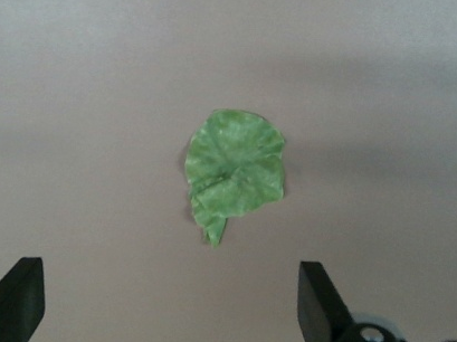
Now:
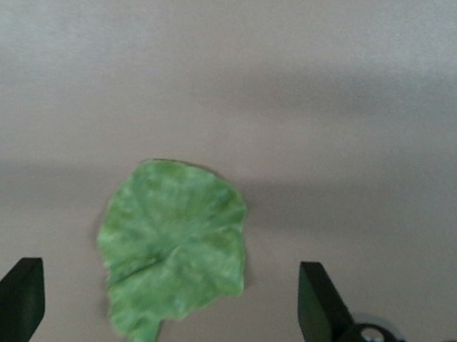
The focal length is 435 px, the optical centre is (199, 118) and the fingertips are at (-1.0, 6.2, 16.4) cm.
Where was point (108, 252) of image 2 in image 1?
[192, 171]
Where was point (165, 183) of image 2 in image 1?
[231, 124]
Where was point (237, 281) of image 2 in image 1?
[278, 190]
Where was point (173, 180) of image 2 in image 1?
[236, 122]
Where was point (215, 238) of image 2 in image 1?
[263, 161]
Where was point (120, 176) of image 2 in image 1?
[198, 120]
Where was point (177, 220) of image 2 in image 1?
[238, 150]
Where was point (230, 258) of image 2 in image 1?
[274, 175]
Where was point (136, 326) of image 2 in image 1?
[210, 222]
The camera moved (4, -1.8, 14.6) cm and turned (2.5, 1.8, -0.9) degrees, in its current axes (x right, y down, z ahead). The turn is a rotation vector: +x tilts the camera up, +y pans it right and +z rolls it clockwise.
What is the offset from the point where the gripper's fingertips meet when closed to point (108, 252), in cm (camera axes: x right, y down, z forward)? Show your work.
Match in image 1: (192, 171)
Lens distortion: small
With the camera's turn undone = (192, 171) rotated by (-2.5, -1.8, 0.9) degrees = (177, 190)
Disparity in x = 177 - 108 = 69 px
Pixels from centre = 177 - 199 = -22 px
Depth = (focal length * move right - pixels from centre * move ahead) / disparity = (435 * 4 - (-22) * 14.6) / 69 = (1740 - (-321.2)) / 69 = 2061.2 / 69 = 29.9 cm
Right of the camera = (x - centre x) * depth / focal length = (108 - 199) * 29.9 / 435 = -6.3 cm
Down from the camera = (y - centre y) * depth / focal length = (252 - 118) * 29.9 / 435 = 9.2 cm
From the fingertips = (right, down, depth) - fingertips = (-6.3, 9.2, 29.9) - (-1.0, 6.2, 16.4) = (-5.3, 3.0, 13.5) cm
Is that point where the fingertips would close? no
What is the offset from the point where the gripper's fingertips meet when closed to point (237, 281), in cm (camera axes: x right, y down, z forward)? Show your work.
Match in image 1: (278, 190)
Lens distortion: small
With the camera's turn undone = (278, 190) rotated by (-2.5, -1.8, 0.9) degrees = (263, 210)
Disparity in y = 210 - 281 = -71 px
Pixels from centre = 210 - 118 = 92 px
Depth = (focal length * move down - pixels from centre * move ahead) / disparity = (435 * (-1.8) - 92 * 14.6) / (-71) = (-783 - 1343.2) / (-71) = -2126.2 / (-71) = 29.9 cm
Right of the camera = (x - centre x) * depth / focal length = (237 - 199) * 29.9 / 435 = 2.6 cm
Down from the camera = (y - centre y) * depth / focal length = (281 - 118) * 29.9 / 435 = 11.2 cm
From the fingertips = (right, down, depth) - fingertips = (2.6, 11.2, 29.9) - (-1.0, 6.2, 16.4) = (3.6, 5.0, 13.5) cm
Is that point where the fingertips would close? no
